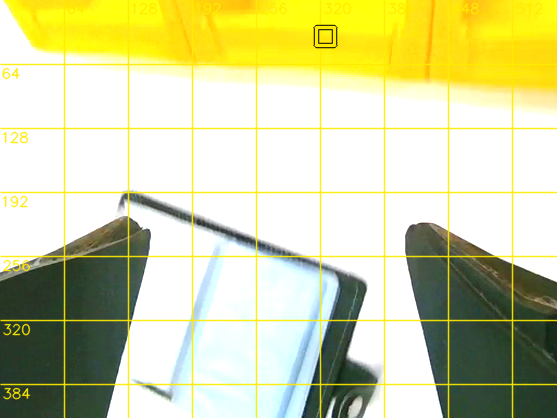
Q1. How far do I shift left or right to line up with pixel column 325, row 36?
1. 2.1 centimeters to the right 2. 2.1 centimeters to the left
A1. 1

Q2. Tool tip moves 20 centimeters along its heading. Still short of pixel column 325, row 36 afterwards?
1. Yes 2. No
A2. 2

